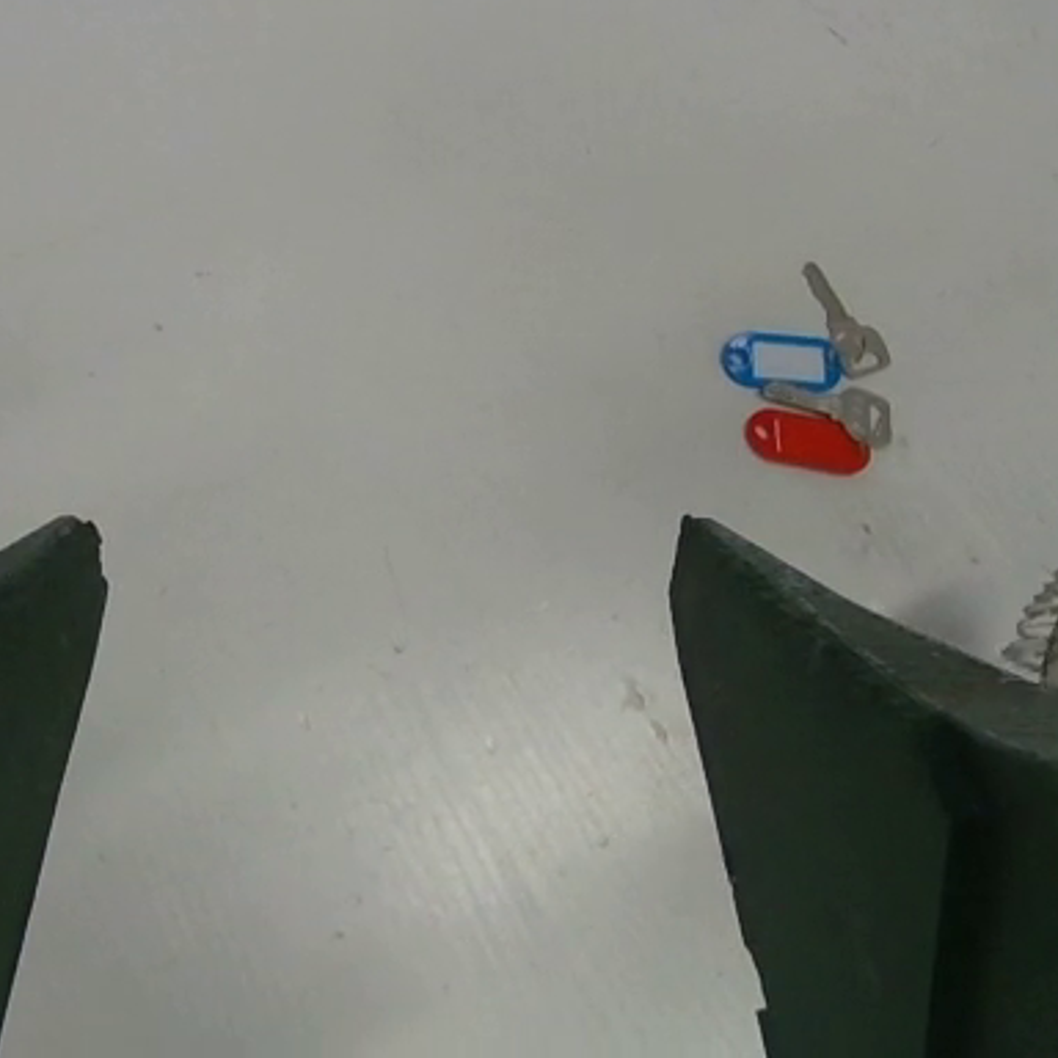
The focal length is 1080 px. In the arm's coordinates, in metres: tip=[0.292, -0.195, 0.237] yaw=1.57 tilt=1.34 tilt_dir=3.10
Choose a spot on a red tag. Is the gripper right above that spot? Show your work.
Red tag: pixel (803, 439)
Spot straight below the gripper: (294, 763)
Error right in the picture ≈ 0.186 m
Error up in the picture ≈ 0.122 m
Picture right, in the arm's axes = (cos(yaw), sin(yaw)) = (cos(1.57), sin(1.57)) = (0.001, 1.000)
Picture up, in the arm's axes = (-sin(yaw), cos(yaw)) = (-1.000, 0.001)
Move = error right · picture right + error up · picture up = 0.186 · (0.001, 1.000) + 0.122 · (-1.000, 0.001) = (-0.122, 0.186) m
New position = tip + move = (0.292, -0.195) + (-0.122, 0.186) = (0.170, -0.009) m
Length of the move = √((-0.122)² + 0.186²) = 0.222 m
Lined up (within 0.02 m)? 0.222 ≥ 0.02, so no
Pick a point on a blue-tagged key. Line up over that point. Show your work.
Blue-tagged key: pixel (759, 356)
Spot straight below the gripper: (294, 763)
Error right in the picture ≈ 0.173 m
Error up in the picture ≈ 0.156 m
Picture right, in the arm's axes = (cos(yaw), sin(yaw)) = (cos(1.57), sin(1.57)) = (0.001, 1.000)
Picture up, in the arm's axes = (-sin(yaw), cos(yaw)) = (-1.000, 0.001)
Move = error right · picture right + error up · picture up = 0.173 · (0.001, 1.000) + 0.156 · (-1.000, 0.001) = (-0.156, 0.173) m
New position = tip + move = (0.292, -0.195) + (-0.156, 0.173) = (0.136, -0.022) m
Length of the move = √((-0.156)² + 0.173²) = 0.233 m
Lined up before the move (within 0.02 m)? 0.233 ≥ 0.02, so no
